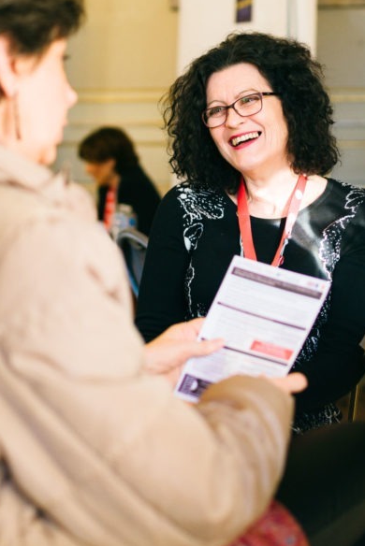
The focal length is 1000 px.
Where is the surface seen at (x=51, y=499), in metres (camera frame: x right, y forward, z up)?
(-0.13, 1.00, -0.22)

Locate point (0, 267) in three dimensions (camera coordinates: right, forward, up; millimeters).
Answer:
(-176, 976, 6)

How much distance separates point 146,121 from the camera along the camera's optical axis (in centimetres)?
544

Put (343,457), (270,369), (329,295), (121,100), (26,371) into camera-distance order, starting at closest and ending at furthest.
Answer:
(26,371)
(343,457)
(270,369)
(329,295)
(121,100)

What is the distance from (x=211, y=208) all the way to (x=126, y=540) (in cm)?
129

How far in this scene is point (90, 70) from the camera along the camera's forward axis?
214 inches

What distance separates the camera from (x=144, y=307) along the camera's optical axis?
2.20 m

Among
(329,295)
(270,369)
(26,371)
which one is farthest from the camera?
(329,295)

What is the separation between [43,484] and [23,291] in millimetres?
190

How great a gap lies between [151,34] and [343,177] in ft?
4.30

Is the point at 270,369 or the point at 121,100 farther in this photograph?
the point at 121,100

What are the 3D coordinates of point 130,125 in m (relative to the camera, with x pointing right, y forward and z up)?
(-0.29, 5.45, 0.81)

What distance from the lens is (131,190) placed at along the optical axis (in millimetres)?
4977

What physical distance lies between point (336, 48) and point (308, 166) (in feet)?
10.2

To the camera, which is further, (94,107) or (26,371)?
(94,107)

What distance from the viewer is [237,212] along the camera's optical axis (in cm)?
221

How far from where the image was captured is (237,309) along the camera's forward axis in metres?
1.70

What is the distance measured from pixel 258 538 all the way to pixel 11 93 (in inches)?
23.8

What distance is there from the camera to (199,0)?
16.0ft

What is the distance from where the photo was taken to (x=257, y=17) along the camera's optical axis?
469cm

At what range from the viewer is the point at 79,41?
5425 mm

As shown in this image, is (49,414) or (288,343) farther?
(288,343)

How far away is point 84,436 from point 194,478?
121mm
